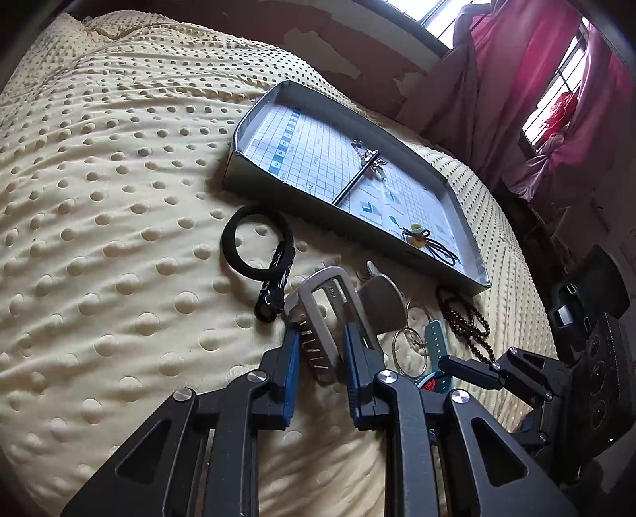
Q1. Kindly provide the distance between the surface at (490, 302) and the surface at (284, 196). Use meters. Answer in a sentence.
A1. The straight-line distance between the surface at (490, 302) and the surface at (284, 196) is 0.335m.

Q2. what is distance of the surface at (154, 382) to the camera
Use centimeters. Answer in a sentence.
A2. From the lens, the surface at (154, 382) is about 7.4cm away.

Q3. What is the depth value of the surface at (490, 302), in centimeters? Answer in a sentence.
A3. The camera sees the surface at (490, 302) at a depth of 30.5cm.

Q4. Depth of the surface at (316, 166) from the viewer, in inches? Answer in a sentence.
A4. The camera sees the surface at (316, 166) at a depth of 9.6in.

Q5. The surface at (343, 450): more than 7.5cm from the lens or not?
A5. Yes

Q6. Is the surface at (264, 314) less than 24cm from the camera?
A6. Yes

